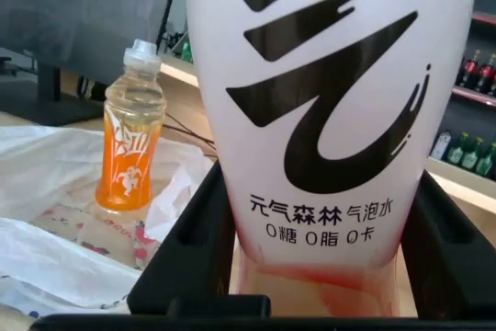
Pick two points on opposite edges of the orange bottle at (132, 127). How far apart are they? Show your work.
Real span ~ 21.5 cm
Endpoints: (124, 211), (141, 41)
Span in pixels = sqrt((141 - 124)**2 + (211 - 41)**2) = 171 px
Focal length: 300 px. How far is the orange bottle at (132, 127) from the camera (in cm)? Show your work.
Depth = focal length * real span / span in pixels = 300 * 21.5 / 171 = 37.7 cm
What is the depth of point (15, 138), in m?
0.36
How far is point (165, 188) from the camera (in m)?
0.38
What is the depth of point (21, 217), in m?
0.34
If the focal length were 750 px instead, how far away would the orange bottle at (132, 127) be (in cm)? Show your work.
Depth = focal length * real span / span in pixels = 750 * 21.5 / 171 = 94.3 cm
